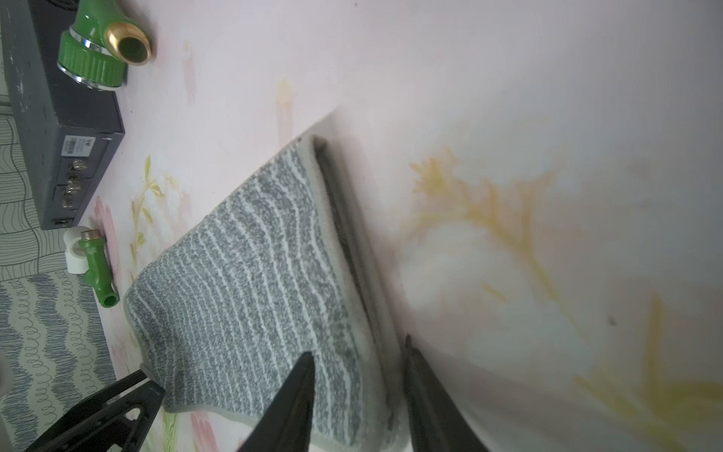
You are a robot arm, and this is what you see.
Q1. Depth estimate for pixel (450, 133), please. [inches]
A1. Looking through the camera, pixel (450, 133) is about 3.2 in away.

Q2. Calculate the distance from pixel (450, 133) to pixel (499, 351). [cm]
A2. Pixel (450, 133) and pixel (499, 351) sit about 6.7 cm from each other.

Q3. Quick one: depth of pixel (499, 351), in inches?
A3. Pixel (499, 351) appears at a camera distance of 3.2 in.

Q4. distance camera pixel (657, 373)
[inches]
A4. From where the picture was taken, pixel (657, 373) is about 2.4 in away.

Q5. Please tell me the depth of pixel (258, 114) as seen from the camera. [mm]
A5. Along the camera's viewing axis, pixel (258, 114) is 136 mm out.

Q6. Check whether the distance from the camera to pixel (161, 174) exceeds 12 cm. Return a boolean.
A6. True

